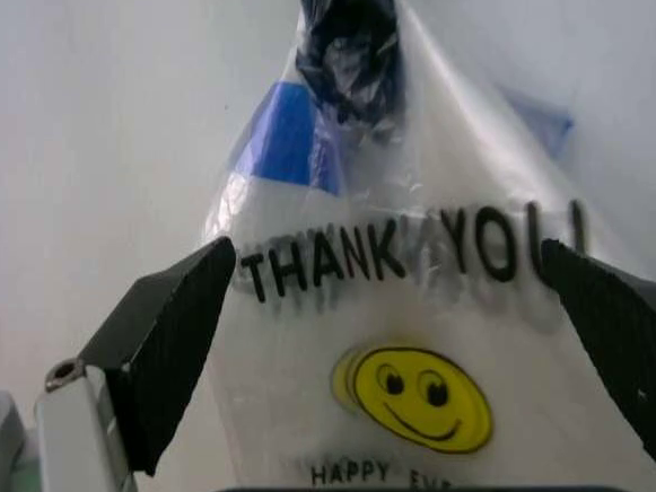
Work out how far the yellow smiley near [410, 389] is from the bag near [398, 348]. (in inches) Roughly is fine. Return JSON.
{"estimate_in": 1}
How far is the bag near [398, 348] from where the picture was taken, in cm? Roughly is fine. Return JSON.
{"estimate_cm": 26}
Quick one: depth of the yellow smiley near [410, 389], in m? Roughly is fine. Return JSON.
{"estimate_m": 0.26}
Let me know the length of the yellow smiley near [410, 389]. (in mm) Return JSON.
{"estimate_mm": 111}
